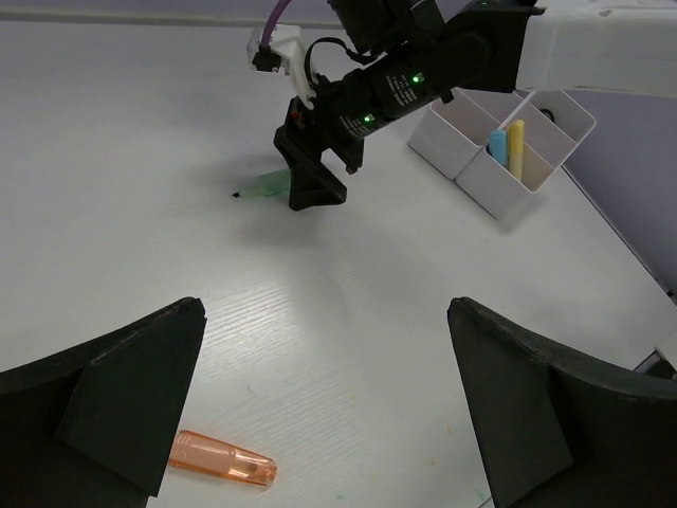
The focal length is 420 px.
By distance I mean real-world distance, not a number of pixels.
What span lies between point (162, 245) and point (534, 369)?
386 millimetres

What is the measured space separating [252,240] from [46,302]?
190 mm

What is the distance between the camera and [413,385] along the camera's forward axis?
42.3 cm

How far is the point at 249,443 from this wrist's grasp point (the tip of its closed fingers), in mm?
248

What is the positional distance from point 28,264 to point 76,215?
61 mm

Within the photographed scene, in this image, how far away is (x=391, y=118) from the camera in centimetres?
36.8

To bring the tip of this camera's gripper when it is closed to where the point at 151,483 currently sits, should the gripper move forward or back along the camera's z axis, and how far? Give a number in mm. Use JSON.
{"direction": "back", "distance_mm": 39}

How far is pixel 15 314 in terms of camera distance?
329mm

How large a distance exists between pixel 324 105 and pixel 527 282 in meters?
0.366

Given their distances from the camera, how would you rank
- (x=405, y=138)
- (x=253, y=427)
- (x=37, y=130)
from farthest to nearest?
(x=405, y=138)
(x=37, y=130)
(x=253, y=427)

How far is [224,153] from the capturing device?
48.6 cm

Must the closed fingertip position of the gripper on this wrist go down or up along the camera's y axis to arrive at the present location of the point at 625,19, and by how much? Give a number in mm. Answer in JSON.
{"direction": "up", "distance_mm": 169}

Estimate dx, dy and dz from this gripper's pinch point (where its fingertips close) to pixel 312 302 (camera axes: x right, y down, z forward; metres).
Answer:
(-0.024, 0.028, 0.281)

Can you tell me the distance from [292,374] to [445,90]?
0.280 meters

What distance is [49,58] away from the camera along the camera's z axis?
0.464 m

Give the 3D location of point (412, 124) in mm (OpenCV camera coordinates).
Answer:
(110, -212, 647)

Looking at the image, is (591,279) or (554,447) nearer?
(554,447)

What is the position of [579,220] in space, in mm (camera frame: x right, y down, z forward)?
(392, -64, 678)

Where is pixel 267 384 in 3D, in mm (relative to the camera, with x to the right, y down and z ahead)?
(-67, 113, 373)

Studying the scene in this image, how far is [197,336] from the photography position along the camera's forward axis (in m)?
0.144

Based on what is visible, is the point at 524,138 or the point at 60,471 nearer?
the point at 60,471

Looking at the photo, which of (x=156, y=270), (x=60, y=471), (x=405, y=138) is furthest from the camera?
(x=405, y=138)

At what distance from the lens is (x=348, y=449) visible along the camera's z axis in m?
0.369

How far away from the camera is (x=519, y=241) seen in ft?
1.960

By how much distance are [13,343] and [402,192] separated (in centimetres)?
44.5

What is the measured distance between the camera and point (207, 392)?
0.352m

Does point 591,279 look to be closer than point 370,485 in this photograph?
No
